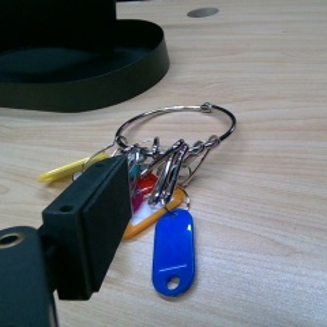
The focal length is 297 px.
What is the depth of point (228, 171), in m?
0.19
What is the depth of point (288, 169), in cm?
18.6
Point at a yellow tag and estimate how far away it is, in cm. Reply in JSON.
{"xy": [64, 169], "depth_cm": 19.1}
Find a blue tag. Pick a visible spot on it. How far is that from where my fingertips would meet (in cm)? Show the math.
Where the fingertips would meet: pixel (231, 180), depth: about 11.2 cm
Blue tag: pixel (172, 250), depth: about 14.8 cm
Forward = object depth - fingertip depth = 14.8 - 11.2 = 3.6 cm
Right of the fingertips: about -2.7 cm
Down from the fingertips: about 3.7 cm
Distance = sqrt(forward^2 + right^2 + down^2) = sqrt(3.6^2 + (-2.7)^2 + 3.7^2) = 5.8 cm
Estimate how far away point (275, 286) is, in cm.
13.4
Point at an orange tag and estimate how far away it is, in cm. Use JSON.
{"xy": [145, 221], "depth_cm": 16.5}
